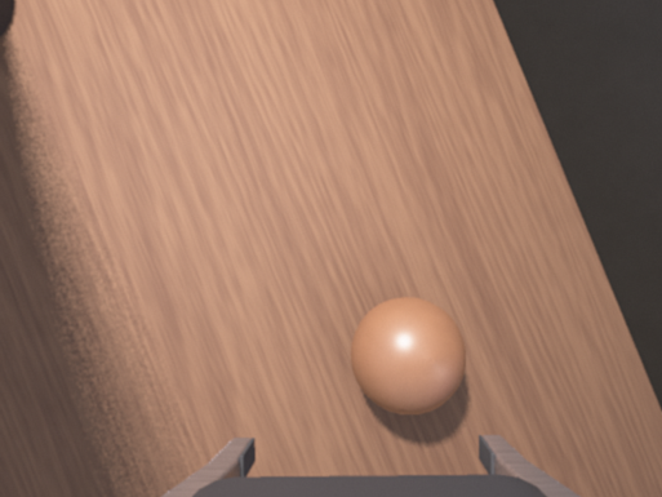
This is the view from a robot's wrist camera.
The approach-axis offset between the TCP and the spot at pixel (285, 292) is ten centimetres.
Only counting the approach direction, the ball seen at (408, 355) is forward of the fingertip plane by five centimetres.
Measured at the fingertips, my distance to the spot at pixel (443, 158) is twenty-one centimetres.
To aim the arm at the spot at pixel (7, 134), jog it twenty centimetres left and fourteen centimetres up.
